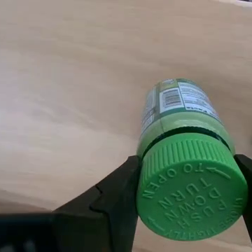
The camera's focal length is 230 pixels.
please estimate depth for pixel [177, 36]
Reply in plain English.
It's about 167 mm away.

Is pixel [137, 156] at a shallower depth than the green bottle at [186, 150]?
No

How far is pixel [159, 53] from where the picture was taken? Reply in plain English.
Estimated at 173 mm.

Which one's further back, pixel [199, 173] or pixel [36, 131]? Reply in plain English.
That would be pixel [36, 131].

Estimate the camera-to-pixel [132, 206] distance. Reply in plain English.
Approximately 85 mm.

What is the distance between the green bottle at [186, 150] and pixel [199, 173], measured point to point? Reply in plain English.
The distance is about 9 mm.

